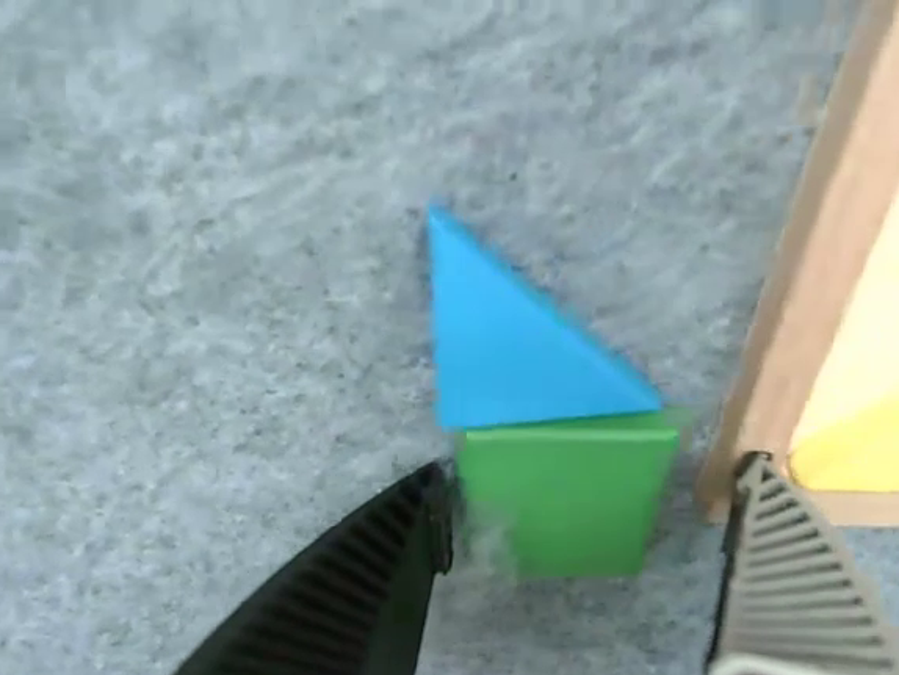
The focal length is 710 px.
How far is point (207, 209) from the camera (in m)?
0.09
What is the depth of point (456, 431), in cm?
11.6
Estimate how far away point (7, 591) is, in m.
0.13
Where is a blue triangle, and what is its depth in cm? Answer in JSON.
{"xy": [514, 364], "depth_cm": 9.9}
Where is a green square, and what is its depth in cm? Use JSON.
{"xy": [570, 486], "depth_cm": 11.3}
